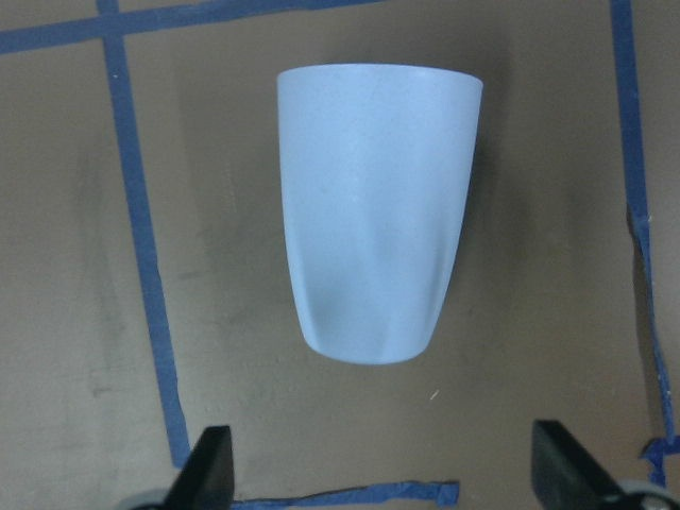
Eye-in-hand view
Determine the displacement, expressed in the gripper frame, that brings the fingertips to the cup at <376, 137>.
(1) left by 0.0 inches; down by 3.8 inches; forward by 0.4 inches (2) left by 0.0 inches; up by 3.8 inches; forward by 0.4 inches
Answer: (2) left by 0.0 inches; up by 3.8 inches; forward by 0.4 inches
